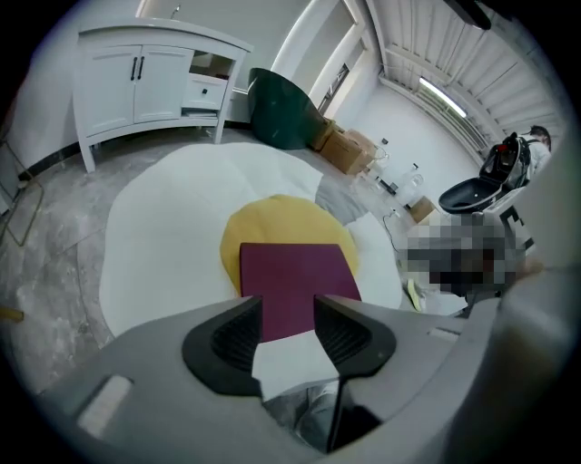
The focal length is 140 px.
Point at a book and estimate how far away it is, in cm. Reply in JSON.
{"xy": [295, 277], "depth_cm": 21.6}
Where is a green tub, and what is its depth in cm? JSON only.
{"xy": [281, 110], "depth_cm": 95.8}
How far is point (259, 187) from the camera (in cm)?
43.0
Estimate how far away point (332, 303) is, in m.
0.076
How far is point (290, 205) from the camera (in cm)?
40.8
